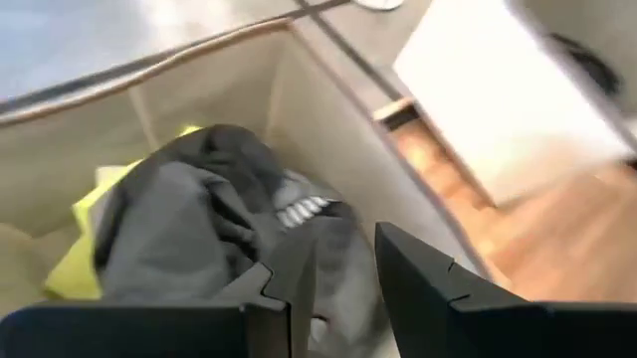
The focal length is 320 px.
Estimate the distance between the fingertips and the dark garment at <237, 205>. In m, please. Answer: 0.155
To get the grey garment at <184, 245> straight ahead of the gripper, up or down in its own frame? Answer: down
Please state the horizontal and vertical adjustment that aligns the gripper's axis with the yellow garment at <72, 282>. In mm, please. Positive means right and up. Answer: (-223, -119)
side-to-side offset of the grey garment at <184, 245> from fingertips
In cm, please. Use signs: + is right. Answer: -10.2
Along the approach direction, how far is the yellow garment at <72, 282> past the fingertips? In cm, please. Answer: 12.9
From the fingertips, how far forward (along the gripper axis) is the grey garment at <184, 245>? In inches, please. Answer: 3.6
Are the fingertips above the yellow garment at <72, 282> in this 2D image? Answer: yes
